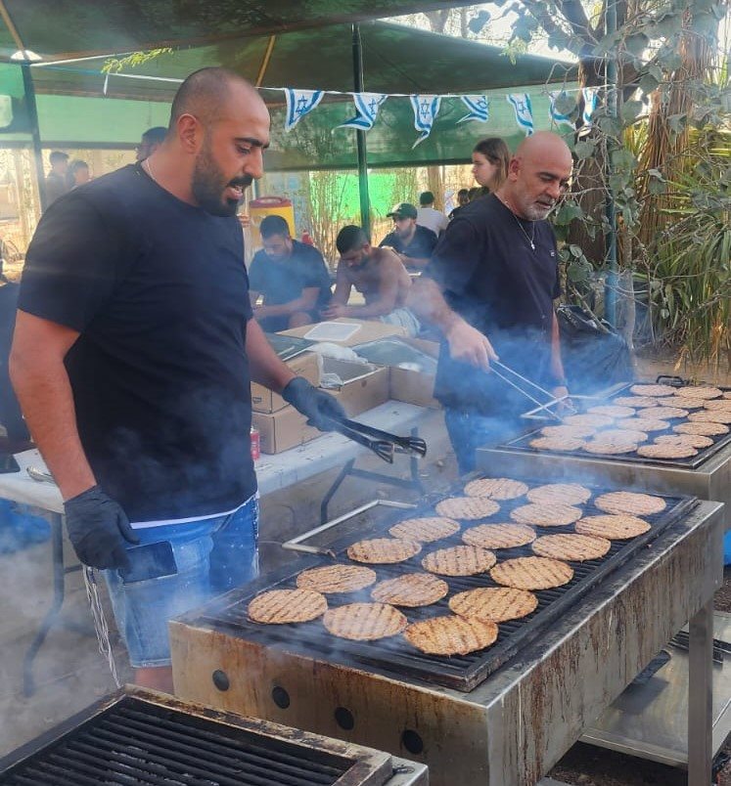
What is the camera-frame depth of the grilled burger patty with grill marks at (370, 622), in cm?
197.7
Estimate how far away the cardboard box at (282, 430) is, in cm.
428.9
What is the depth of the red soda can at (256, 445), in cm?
410.9
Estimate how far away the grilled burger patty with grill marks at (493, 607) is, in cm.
206.2
